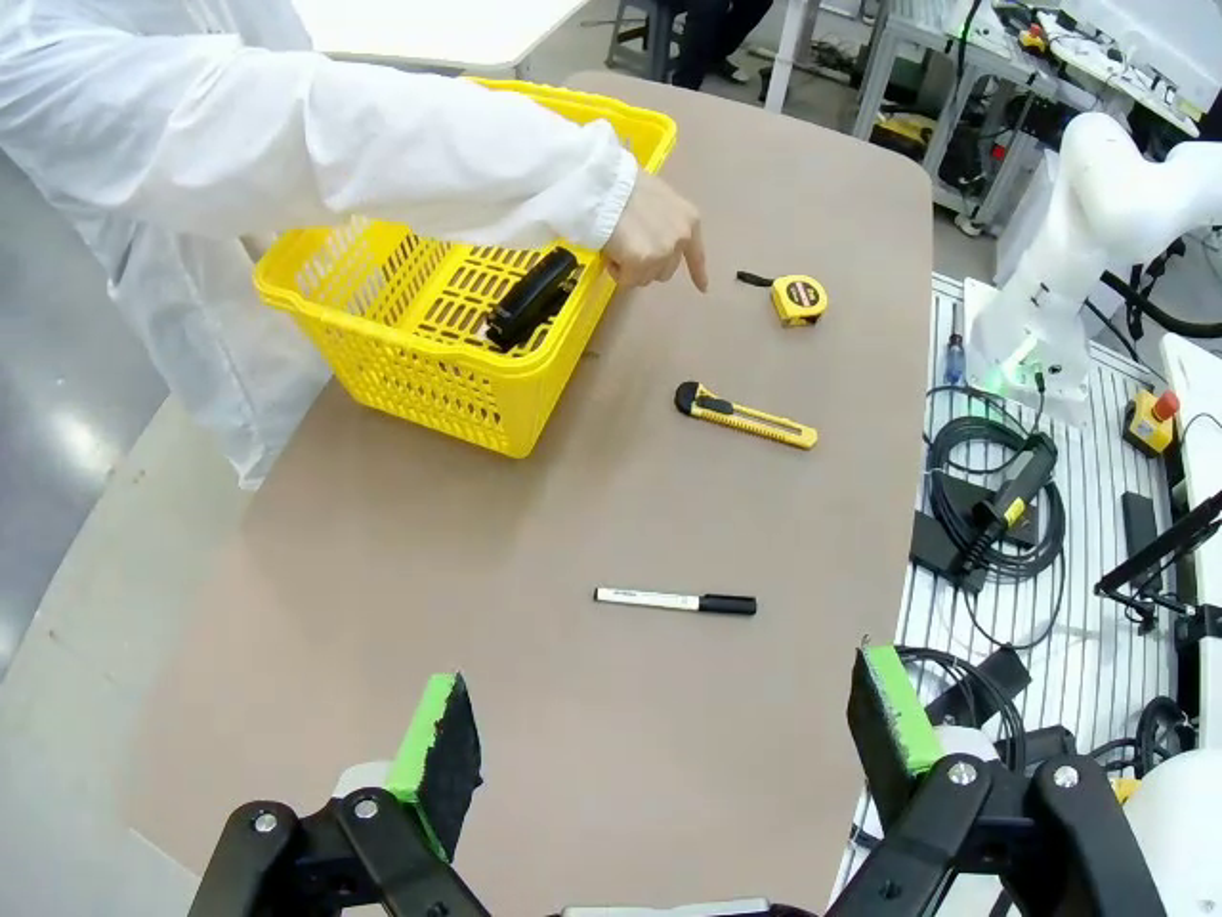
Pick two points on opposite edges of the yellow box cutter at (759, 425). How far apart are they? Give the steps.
True span ≈ 14.4 cm
Edge pixels: (676, 392), (812, 446)
Span in pixels = √((812 − 676)² + (446 − 392)²) = 146 px
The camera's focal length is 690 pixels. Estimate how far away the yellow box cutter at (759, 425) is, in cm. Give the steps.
Distance = focal length × true span / span in pixels = 690 × 14.4 / 146 = 68.1 cm
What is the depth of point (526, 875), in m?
0.457
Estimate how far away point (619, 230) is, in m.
0.455
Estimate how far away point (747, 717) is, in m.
0.529
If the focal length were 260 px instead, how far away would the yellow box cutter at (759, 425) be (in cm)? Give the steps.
Distance = focal length × true span / span in pixels = 260 × 14.4 / 146 = 25.6 cm
